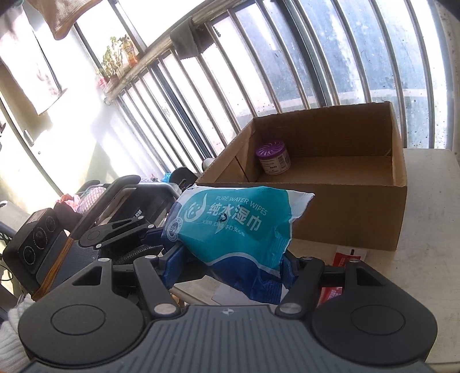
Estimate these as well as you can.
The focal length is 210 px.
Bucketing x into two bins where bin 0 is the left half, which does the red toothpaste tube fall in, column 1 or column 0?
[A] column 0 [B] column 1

[B] column 1

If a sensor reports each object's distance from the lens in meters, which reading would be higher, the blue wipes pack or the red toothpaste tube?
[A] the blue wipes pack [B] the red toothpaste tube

[B] the red toothpaste tube

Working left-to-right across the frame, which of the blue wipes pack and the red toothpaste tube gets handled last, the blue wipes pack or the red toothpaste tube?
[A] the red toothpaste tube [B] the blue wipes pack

[A] the red toothpaste tube

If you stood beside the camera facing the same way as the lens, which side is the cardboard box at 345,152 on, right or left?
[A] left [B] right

[B] right

